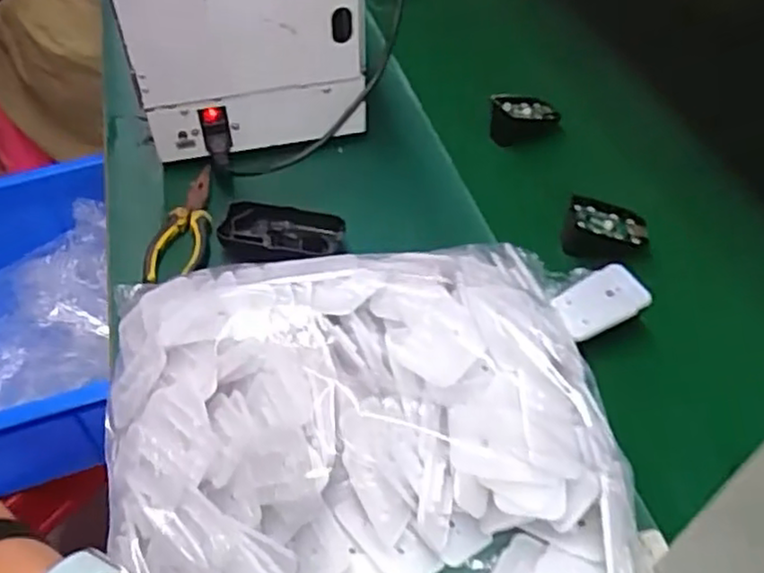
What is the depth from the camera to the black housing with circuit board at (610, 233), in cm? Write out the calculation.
Edges: (561, 232), (648, 232)
True size parallel to the image plane ~ 7.5 cm
Size in the image = 648 - 561 = 87 px
Focal length ~ 690 px
Depth = focal length * true size / size in the image = 690 * 7.5 / 87 = 59.5 cm
